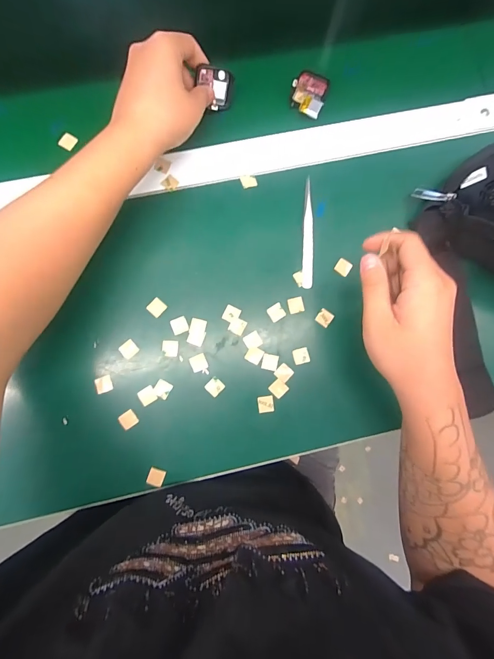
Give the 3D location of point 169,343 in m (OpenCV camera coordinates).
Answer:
(-0.079, 0.015, 0.353)

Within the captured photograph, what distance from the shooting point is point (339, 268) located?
0.368 m

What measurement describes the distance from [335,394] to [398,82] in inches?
23.31

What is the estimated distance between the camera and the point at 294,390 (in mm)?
355

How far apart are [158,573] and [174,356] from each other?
183 mm

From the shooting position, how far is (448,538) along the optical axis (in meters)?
0.303

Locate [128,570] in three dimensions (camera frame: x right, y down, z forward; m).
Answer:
(-0.078, 0.157, 0.226)

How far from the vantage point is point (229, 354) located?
1.163ft

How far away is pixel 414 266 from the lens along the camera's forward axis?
26.8 centimetres

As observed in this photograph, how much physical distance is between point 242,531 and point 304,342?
182mm

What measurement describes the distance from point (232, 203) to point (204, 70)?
135 mm

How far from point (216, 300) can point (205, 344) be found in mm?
47

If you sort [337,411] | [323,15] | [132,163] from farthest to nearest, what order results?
[323,15] > [337,411] > [132,163]

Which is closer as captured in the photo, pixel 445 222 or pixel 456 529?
pixel 456 529

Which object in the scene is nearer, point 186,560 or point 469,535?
point 186,560

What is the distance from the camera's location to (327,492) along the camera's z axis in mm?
545

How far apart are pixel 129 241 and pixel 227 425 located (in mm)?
212

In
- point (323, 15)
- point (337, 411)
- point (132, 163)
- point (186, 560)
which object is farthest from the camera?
point (323, 15)

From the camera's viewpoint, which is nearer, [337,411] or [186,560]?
[186,560]

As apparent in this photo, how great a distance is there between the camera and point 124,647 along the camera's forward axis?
171 mm

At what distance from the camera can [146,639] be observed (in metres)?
0.178

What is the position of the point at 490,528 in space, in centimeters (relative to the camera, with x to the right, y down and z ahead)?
(20.6, 16.9, 29.4)

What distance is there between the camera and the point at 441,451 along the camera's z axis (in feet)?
0.914
